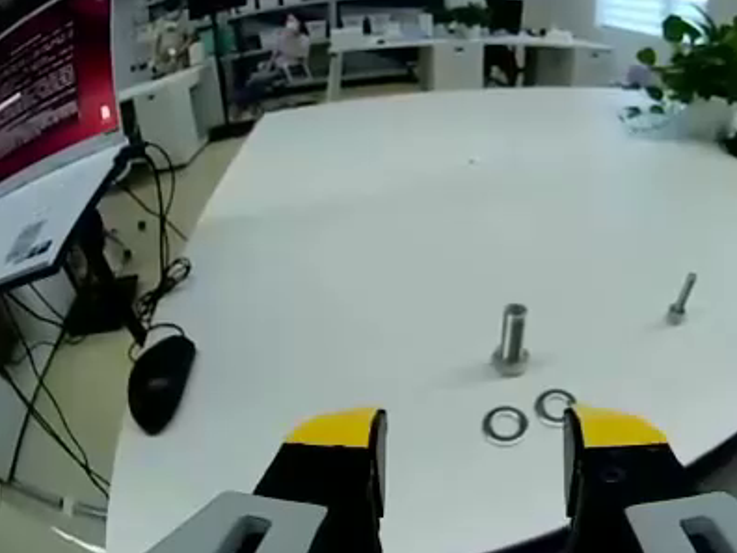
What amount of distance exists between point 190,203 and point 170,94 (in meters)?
1.148

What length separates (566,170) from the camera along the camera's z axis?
2.016 ft

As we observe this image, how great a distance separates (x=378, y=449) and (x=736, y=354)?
15.61 inches

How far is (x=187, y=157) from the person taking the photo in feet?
10.891

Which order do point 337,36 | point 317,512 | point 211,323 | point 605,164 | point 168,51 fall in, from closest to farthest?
point 317,512, point 211,323, point 605,164, point 337,36, point 168,51

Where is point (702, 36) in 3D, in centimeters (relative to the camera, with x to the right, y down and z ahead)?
(81.9, -61.5, 59.0)

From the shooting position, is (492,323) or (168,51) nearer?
(492,323)

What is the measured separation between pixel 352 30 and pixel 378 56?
7.388 feet

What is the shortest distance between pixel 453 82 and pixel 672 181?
8.926 ft

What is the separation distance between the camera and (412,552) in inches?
8.79

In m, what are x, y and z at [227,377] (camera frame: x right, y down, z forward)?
(-0.145, 0.101, 0.372)

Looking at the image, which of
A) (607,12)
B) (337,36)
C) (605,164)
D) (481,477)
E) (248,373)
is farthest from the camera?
(607,12)

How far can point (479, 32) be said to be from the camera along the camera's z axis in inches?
116.14

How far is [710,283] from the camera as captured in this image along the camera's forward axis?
34.3cm

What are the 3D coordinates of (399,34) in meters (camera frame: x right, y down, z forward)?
(0.165, -2.055, 2.931)

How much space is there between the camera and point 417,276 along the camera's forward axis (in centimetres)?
45.0

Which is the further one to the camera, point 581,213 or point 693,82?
point 693,82

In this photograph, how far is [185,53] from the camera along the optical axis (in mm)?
3818

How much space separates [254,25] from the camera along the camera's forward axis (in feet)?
15.053

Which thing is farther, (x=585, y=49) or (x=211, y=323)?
(x=585, y=49)

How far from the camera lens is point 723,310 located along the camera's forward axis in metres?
0.308

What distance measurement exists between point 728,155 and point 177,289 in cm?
116.0

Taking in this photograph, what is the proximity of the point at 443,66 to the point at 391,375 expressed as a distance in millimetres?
3060
